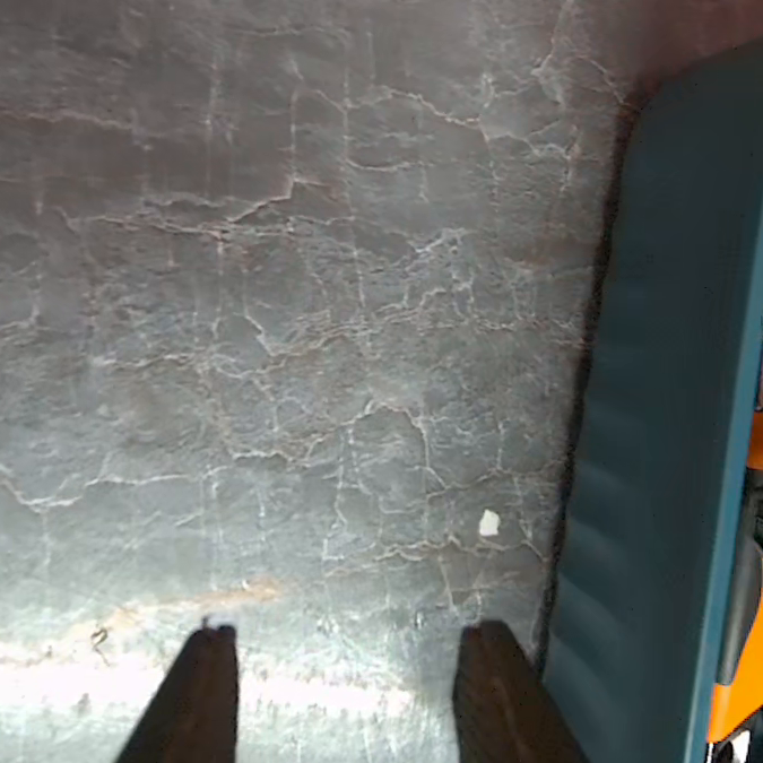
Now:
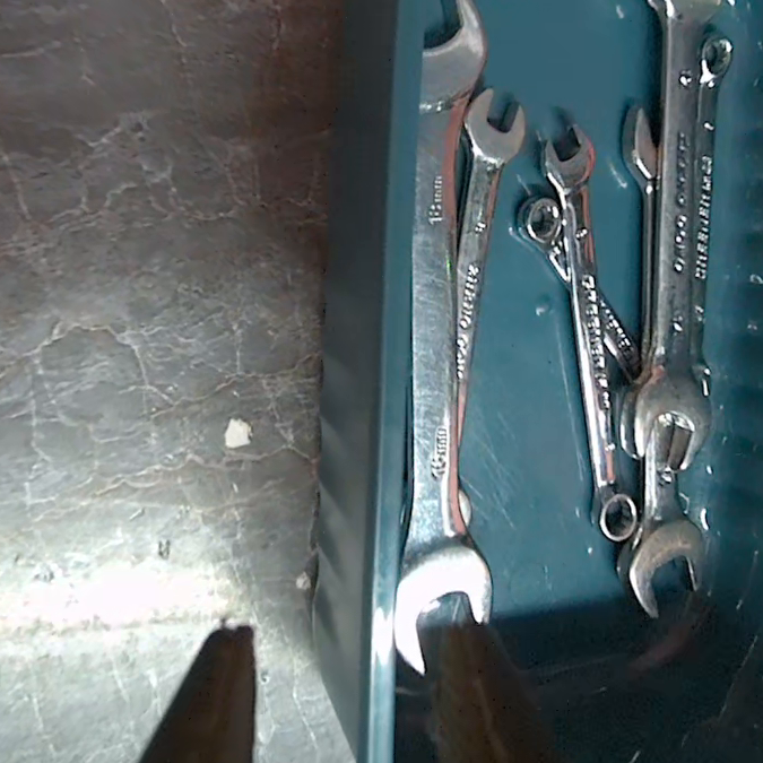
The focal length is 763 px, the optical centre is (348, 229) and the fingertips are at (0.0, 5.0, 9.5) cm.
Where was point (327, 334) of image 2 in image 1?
[581, 443]
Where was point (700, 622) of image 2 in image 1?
out of view
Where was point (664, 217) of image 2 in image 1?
out of view
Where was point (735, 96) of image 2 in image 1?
out of view
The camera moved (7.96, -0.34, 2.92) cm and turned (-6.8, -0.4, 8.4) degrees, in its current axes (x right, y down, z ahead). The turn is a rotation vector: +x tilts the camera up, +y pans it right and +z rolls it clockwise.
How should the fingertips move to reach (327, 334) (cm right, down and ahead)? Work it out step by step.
Match in image 1: (581, 443)
Lens distortion: small
Without the rotation = (581, 443) rotated by (6.8, 0.4, -8.4) degrees = (603, 313)
Shift in x = 603 - 327 = 276 px
Pixels from centre = 603 - 348 = 255 px
Depth = (focal length × move right - pixels from centre × move ahead) / shift = (763 × 7.96 - 255 × 2.92) / 276 = (6073.48 - 744.6) / 276 = 5328.88 / 276 = 19.3 cm
Right of the camera ≈ -0.5 cm
Down from the camera ≈ 2.5 cm
From the fingertips = (right, down, depth) - fingertips = (-0.5, 2.5, 19.3) - (0.0, 5.0, 9.5) = (-0.5, -2.5, 9.8) cm
Between the fingers? no
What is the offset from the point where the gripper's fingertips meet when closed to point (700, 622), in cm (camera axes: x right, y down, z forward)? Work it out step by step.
Match in image 1: out of view, so can't triangulate
Estimated depth ≈ 24.6 cm
Right of the camera ≈ 11.4 cm
Down from the camera ≈ 11.9 cm
From the fingertips = (right, down, depth) - fingertips = (11.4, 11.9, 24.6) - (0.0, 5.0, 9.5) = (11.4, 6.9, 15.1) cm
Between the fingers? no
